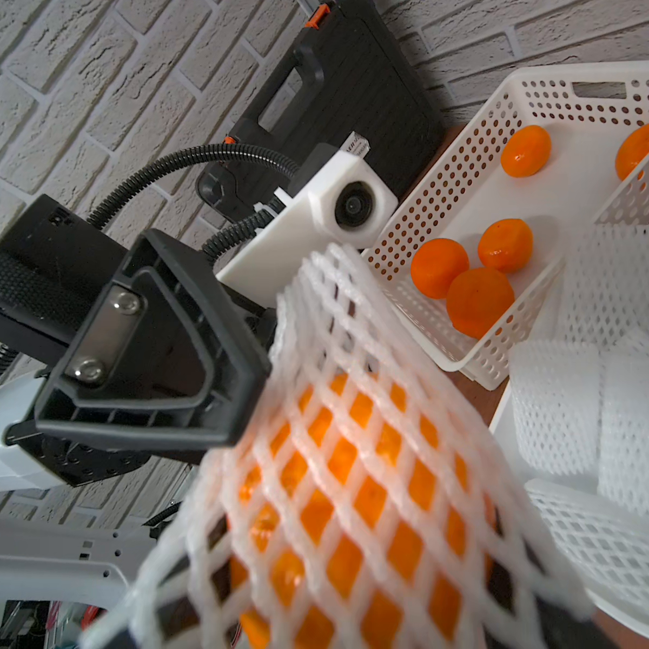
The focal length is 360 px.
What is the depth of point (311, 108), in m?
0.542
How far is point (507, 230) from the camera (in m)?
0.411
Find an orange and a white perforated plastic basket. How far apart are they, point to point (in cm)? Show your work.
Orange: at (505, 244), depth ≈ 40.6 cm
White perforated plastic basket: at (465, 194), depth ≈ 53.3 cm
Offset across the image ≈ 9.2 cm
Depth offset = 53.3 - 40.6 = 12.7 cm
Straight-line distance = √(offset across the image² + depth offset²) = √(9.2² + 12.7²) = 15.7 cm
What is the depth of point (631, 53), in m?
0.429
